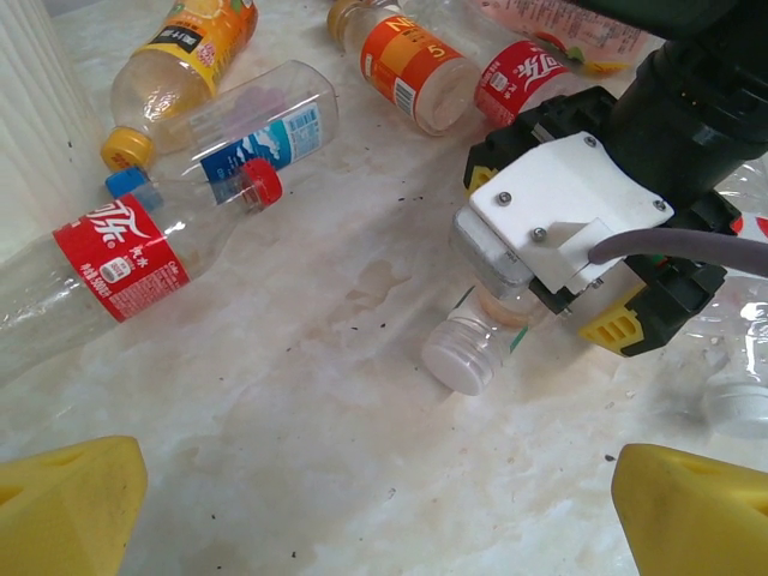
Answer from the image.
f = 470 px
**Question:** How far off is the red cap seen at (x=265, y=179) from the hand's fingertips, in millimetres?
**Answer:** ~241 mm.

**Question:** In a straight line, how far is the white cap seen at (x=735, y=407) from the fingertips, in millimetres?
**Answer:** ~227 mm.

